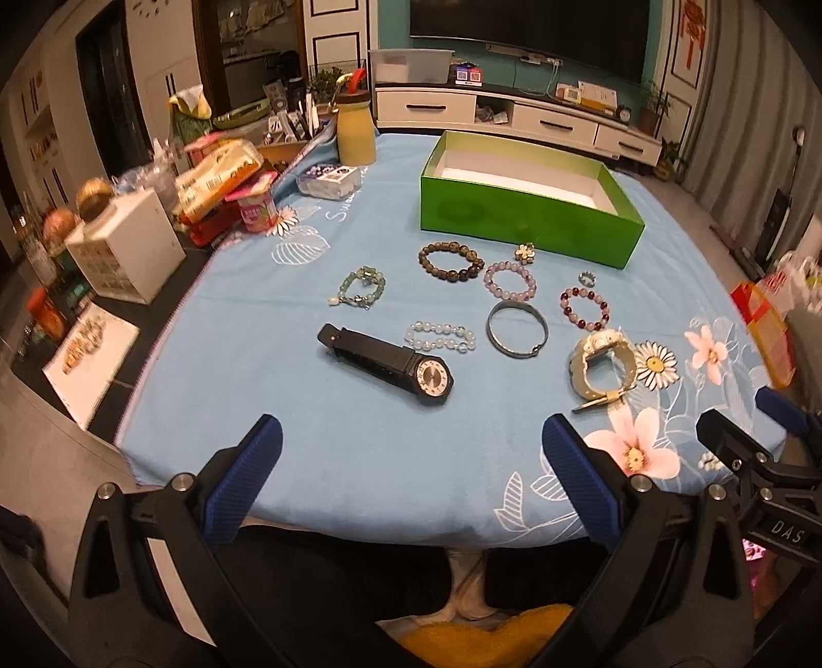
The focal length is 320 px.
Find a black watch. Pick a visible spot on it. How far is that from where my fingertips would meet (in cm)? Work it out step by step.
Where the fingertips would meet: pixel (410, 408), depth ≈ 13.1 cm
Black watch: pixel (421, 374), depth ≈ 22.1 cm
Forward = object depth - fingertip depth = 22.1 - 13.1 = 9.0 cm
Right of the fingertips ≈ 0.7 cm
Down from the fingertips ≈ -0.1 cm
Total distance = √(forward² + right² + down²) = √(9.0² + 0.7² + (-0.1)²) = 9.0 cm
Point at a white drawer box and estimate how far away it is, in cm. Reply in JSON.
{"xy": [395, 105], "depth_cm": 155.2}
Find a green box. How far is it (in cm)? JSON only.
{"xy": [506, 212], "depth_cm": 32.6}
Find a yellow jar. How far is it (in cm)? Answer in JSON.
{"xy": [355, 126], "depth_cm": 45.3}
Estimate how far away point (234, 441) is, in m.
0.207
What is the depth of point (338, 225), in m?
0.381
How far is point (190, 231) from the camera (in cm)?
39.7
